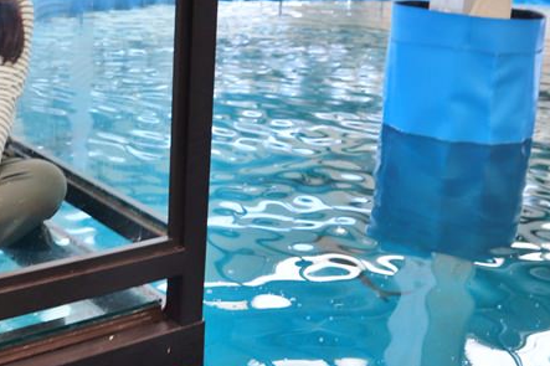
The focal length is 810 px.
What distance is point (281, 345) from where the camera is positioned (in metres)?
2.15

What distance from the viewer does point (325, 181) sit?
356cm

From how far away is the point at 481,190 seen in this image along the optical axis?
3572 millimetres

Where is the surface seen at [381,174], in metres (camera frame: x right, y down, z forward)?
(0.47, -0.04, 3.72)

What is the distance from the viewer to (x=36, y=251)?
160 centimetres

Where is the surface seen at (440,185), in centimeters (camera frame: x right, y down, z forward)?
(71, 0, 363)

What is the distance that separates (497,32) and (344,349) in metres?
2.40

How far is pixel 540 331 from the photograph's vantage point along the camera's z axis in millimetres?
2342

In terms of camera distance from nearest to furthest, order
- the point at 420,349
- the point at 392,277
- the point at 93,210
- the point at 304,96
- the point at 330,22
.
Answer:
the point at 93,210 → the point at 420,349 → the point at 392,277 → the point at 304,96 → the point at 330,22

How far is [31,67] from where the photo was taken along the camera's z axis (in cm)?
149

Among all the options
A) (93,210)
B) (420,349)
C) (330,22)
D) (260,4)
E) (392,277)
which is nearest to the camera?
(93,210)

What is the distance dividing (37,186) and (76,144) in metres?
0.23

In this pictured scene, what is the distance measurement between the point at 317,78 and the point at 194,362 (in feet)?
14.2

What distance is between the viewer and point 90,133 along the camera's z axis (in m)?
1.80

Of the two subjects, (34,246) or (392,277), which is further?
(392,277)

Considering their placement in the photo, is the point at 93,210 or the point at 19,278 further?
the point at 93,210

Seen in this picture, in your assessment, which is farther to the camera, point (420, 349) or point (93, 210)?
point (420, 349)

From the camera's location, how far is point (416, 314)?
2.39m

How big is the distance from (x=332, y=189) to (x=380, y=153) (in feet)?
2.30

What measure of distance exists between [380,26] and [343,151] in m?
5.57

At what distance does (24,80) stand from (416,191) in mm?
2296

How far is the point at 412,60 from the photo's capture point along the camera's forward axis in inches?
170

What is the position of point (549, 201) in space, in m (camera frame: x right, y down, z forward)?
(1.11, 0.07, 3.50)
